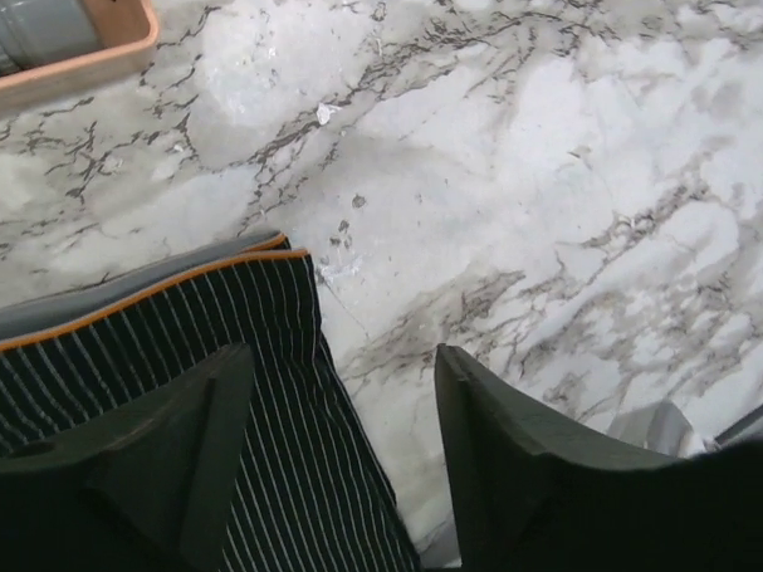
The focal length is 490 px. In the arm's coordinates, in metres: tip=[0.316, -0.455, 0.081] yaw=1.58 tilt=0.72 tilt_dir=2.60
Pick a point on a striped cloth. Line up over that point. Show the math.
Striped cloth: pixel (314, 521)
Going straight down, the gripper lands at: (292, 309)
Gap right in the picture ≈ 0.009 m
Gap up in the picture ≈ -0.110 m
Picture right, in the arm's axes = (cos(yaw), sin(yaw)) = (cos(1.58), sin(1.58)) = (-0.009, 1.000)
Picture up, in the arm's axes = (-sin(yaw), cos(yaw)) = (-1.000, -0.009)
Move = gap right × picture right + gap up × picture up = 0.009 × (-0.009, 1.000) + (-0.110) × (-1.000, -0.009) = (0.110, 0.010) m
Target = tip + move = (0.316, -0.455) + (0.110, 0.010) = (0.426, -0.445) m
Length of the move = √(0.110² + 0.010²) = 0.110 m
Already lined up (within 0.02 m)? 0.110 ≥ 0.02, so no
